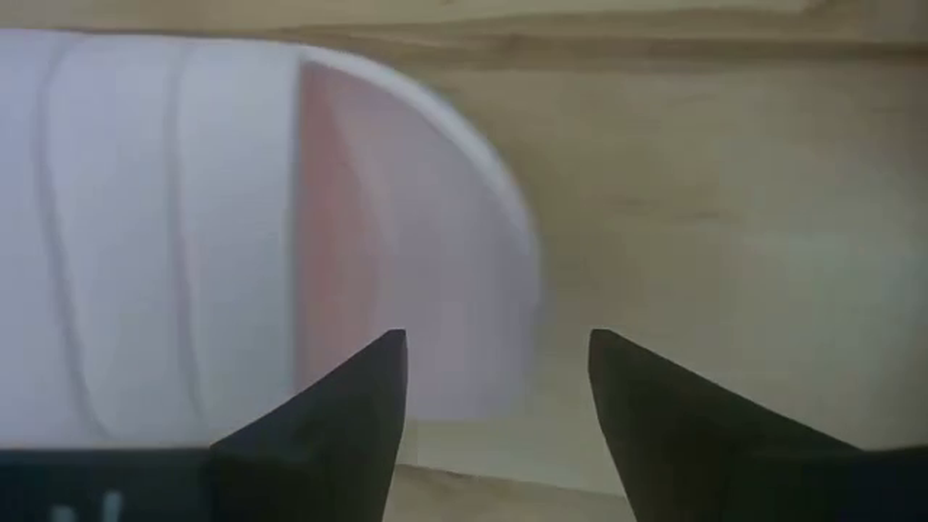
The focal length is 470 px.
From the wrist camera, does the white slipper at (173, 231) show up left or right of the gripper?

left

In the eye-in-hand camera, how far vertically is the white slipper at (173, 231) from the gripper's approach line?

0.028 m up

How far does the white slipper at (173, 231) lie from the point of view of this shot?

0.098 m

